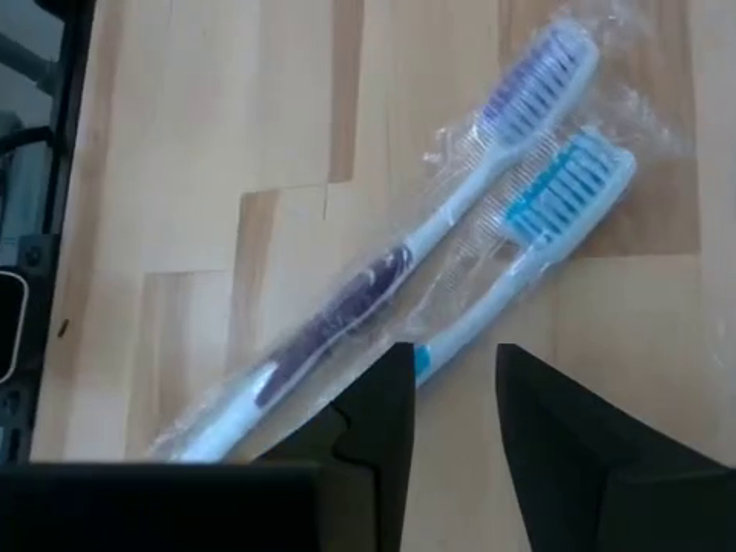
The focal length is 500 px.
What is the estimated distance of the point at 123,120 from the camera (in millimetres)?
210

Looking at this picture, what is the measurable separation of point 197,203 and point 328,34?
0.073m

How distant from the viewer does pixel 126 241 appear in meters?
0.197

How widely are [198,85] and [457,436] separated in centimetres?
15.6

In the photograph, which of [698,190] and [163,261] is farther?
[163,261]

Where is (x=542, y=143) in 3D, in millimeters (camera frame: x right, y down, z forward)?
(43, -33, 120)

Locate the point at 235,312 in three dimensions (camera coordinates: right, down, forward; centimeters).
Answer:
(-4.2, 1.2, 16.4)

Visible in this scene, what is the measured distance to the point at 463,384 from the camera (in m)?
0.123

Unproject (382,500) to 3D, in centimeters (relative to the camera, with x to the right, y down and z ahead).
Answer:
(0.2, 2.8, 6.2)

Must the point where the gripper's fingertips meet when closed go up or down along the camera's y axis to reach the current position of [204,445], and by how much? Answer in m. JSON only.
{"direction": "down", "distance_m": 0.034}

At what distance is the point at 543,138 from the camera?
0.395 feet

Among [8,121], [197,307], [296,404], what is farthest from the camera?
[8,121]

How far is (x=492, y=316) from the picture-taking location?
0.397 ft

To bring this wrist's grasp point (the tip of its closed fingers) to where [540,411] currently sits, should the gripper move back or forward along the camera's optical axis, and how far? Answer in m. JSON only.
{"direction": "back", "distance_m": 0.033}

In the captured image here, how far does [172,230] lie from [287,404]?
8.0cm

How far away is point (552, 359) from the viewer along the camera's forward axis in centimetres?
11.3

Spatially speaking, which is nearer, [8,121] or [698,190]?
[698,190]

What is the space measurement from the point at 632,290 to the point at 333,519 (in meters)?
0.092

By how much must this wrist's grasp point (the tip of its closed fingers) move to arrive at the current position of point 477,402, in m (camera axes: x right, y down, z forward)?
(0.007, 0.012, 0.013)

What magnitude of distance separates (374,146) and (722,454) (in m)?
0.115

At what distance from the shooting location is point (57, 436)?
7.84 inches

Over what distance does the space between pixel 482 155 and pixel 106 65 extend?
0.179 meters

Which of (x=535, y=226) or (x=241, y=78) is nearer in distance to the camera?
(x=535, y=226)

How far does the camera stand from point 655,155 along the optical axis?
109 millimetres

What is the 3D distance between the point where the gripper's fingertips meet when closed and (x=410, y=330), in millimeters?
26

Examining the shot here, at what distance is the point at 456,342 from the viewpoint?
123 mm

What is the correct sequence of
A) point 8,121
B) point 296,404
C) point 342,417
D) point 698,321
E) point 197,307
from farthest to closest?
point 8,121 → point 197,307 → point 296,404 → point 698,321 → point 342,417
